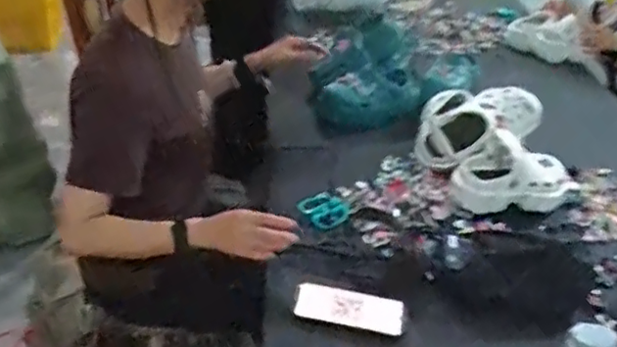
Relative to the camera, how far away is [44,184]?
202.1cm

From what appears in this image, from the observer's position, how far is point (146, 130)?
1172 millimetres

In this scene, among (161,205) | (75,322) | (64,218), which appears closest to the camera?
(64,218)

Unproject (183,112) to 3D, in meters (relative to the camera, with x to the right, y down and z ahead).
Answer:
(-0.231, -0.113, 1.159)

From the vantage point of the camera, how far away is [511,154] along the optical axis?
3.707ft

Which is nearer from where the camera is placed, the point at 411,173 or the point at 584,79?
the point at 411,173

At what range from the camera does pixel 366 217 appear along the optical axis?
1.122 m

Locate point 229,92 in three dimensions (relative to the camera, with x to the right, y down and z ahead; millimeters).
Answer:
(-180, -185, 1430)

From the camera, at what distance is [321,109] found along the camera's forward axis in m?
1.428

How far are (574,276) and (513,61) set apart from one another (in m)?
1.067

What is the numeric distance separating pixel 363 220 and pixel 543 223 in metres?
0.337

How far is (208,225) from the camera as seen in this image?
1.004 metres

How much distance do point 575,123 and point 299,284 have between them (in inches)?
52.63

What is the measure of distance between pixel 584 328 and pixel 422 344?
0.705 feet

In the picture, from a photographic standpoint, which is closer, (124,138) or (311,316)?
(311,316)

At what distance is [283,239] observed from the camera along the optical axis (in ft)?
3.260

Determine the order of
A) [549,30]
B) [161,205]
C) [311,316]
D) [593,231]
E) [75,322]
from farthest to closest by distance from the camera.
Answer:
[549,30] > [75,322] > [161,205] > [593,231] > [311,316]

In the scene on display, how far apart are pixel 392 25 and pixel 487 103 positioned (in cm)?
39.9

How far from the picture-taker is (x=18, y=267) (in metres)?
1.896

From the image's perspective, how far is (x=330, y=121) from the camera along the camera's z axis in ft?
4.677

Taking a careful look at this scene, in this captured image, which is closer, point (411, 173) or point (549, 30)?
point (411, 173)

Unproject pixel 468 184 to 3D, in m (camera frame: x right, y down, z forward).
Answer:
(0.297, 0.021, 1.163)

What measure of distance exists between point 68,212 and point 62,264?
85.0cm
